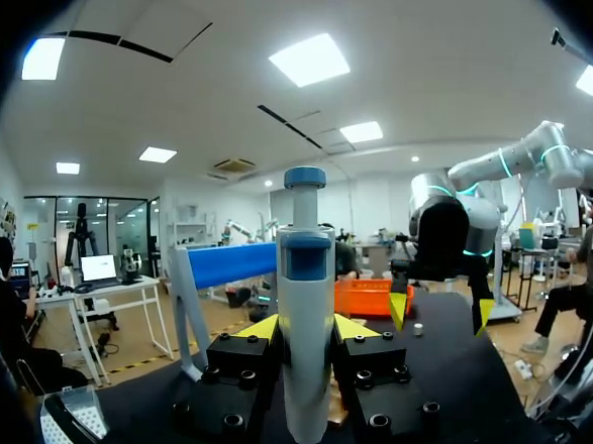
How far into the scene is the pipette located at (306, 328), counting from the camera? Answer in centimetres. Roughly 8.3 centimetres.
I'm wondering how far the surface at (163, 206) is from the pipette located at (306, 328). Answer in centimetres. approx 526.2 centimetres
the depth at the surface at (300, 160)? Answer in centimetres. It's roughly 442.5 centimetres from the lens.
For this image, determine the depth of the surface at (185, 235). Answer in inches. I'd estimate 175.9 inches.
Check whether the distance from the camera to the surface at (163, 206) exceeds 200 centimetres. Yep.
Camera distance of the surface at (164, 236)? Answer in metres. The surface at (164, 236) sits about 4.266 metres away.
